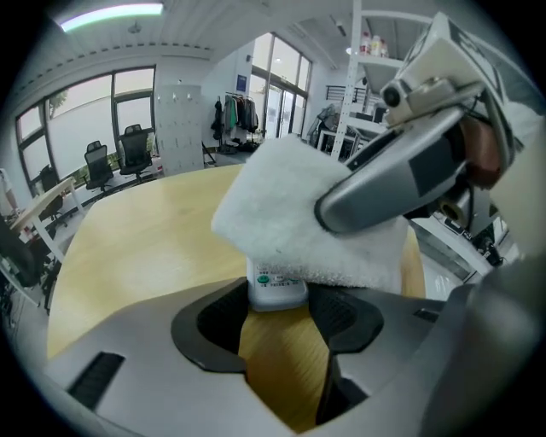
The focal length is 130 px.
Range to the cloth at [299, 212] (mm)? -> 83 millimetres
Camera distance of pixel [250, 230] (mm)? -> 89 millimetres
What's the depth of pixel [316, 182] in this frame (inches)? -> 3.4 inches
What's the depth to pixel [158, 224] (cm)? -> 15.3 centimetres
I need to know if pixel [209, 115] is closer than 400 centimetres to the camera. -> yes
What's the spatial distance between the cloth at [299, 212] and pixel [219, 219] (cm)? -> 5.8 centimetres
